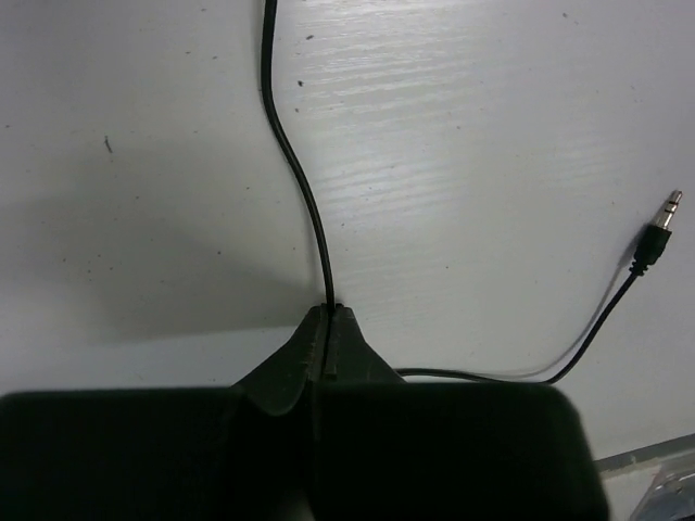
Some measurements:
Q1. What's the z-distance of the jack plug near (x=662, y=220) from the camera, in inches?
A1. 6.6 in

Q2. From where this photo was taken, how far away is pixel (x=391, y=47), in inches?
A2. 4.4 in

Q3. Pixel (x=512, y=338) from pixel (x=144, y=258), distance, in inches?
A3. 5.9 in

Q4. Is pixel (x=658, y=318) or pixel (x=340, y=312) the nearer one?
A4. Pixel (x=340, y=312)

Q5. What is the depth value of pixel (x=144, y=258), in inches?
A5. 5.0 in

Q6. How far is pixel (x=512, y=338) from where the picture was taken, in inches?
A6. 7.3 in

Q7. I'm trying to tell which is farther from the camera, pixel (x=202, y=202) or pixel (x=182, y=371).
A7. Pixel (x=182, y=371)

